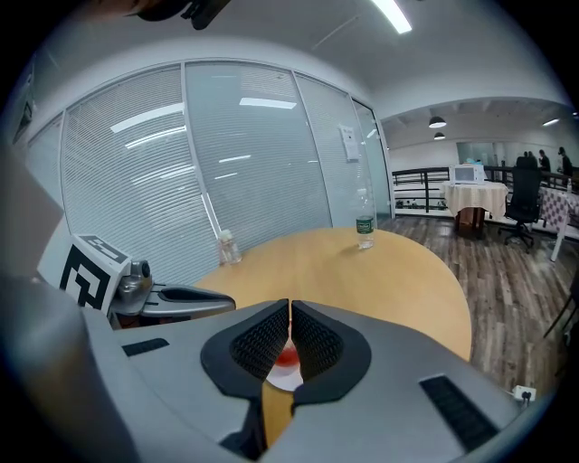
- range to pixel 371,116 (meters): 1.90
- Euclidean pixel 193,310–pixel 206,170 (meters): 0.93
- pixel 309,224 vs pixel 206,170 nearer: pixel 206,170
